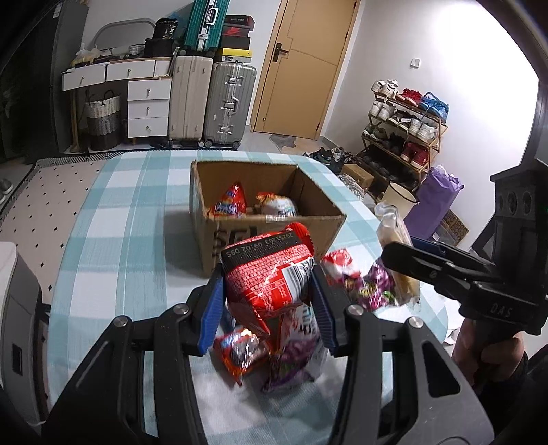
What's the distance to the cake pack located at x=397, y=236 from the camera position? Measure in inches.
About 5.2 inches from the camera.
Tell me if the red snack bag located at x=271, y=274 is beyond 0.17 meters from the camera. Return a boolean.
false
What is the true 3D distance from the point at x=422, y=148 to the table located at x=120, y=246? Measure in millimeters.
It's about 1769 millimeters.
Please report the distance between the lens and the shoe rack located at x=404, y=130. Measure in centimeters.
The camera is 127.5 centimeters from the shoe rack located at x=404, y=130.
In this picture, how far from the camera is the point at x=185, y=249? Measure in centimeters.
I'd say 31.0 centimeters.
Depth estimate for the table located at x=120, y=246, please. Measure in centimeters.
Estimated at 27.3 centimeters.
